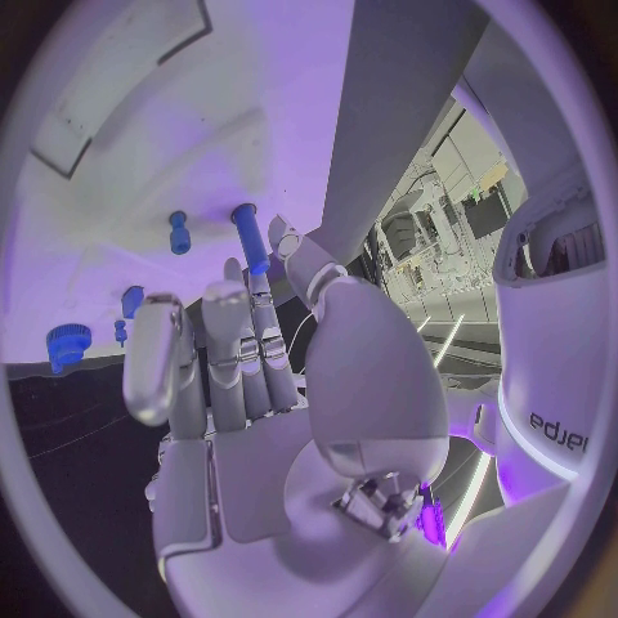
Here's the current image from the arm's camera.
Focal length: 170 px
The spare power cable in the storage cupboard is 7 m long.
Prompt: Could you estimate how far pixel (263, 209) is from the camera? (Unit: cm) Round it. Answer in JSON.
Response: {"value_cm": 14}

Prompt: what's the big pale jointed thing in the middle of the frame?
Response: a robotic hand

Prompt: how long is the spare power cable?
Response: The spare power cable is 7 m long.

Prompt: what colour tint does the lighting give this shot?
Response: purple tint

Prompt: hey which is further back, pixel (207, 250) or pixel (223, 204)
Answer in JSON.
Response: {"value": "pixel (207, 250)"}

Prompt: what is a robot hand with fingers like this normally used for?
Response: It's used for grasping and handling objects.

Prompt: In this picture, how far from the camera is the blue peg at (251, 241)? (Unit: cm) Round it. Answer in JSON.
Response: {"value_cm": 12}

